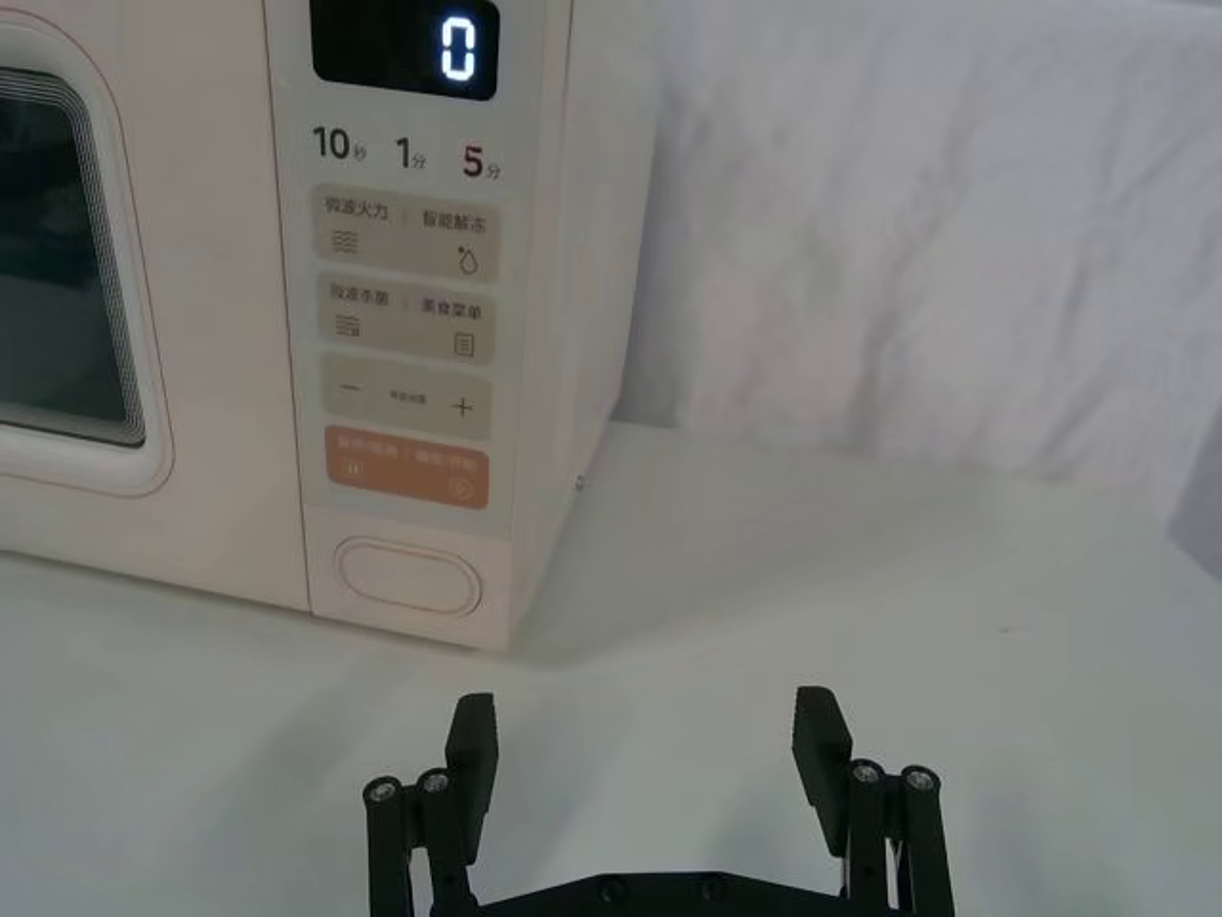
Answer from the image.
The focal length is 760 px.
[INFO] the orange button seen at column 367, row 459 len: 6 centimetres
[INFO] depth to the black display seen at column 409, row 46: 20 centimetres
